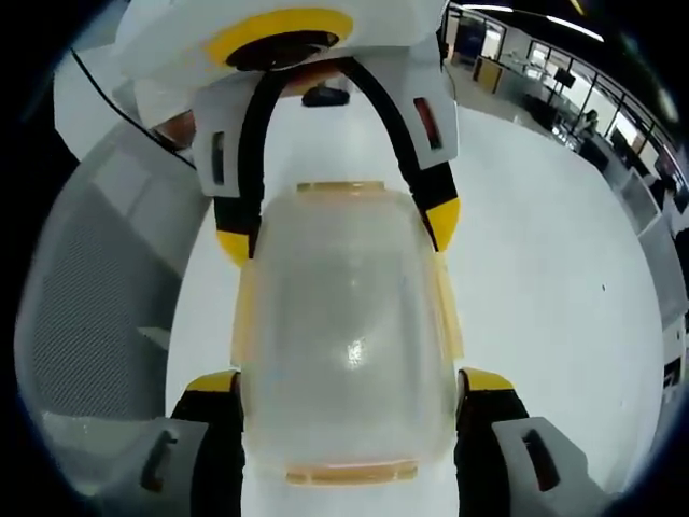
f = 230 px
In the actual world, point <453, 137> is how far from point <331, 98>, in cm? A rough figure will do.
41 centimeters

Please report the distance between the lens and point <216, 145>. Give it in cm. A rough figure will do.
8 centimeters

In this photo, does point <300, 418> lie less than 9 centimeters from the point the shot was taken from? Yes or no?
no

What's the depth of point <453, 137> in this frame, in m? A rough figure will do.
0.08 meters

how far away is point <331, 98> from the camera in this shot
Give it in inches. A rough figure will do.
14 inches

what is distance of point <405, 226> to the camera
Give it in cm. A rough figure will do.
19 centimeters

